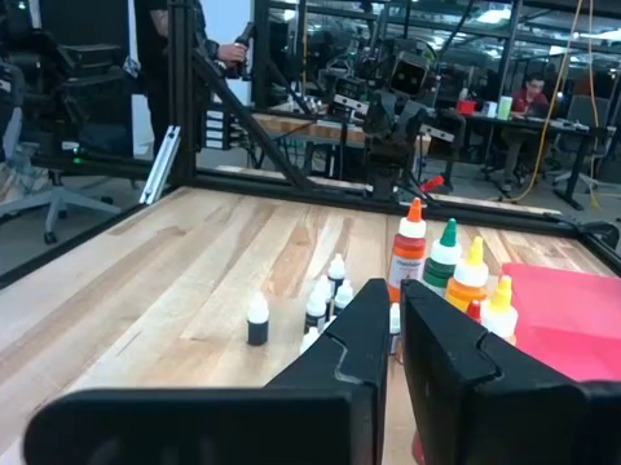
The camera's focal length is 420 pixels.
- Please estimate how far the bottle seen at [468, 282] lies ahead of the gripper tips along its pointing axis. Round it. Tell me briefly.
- 22 centimeters along the approach axis.
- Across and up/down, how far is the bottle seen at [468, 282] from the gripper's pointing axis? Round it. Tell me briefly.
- You'd move 8 centimeters to the right and 11 centimeters down.
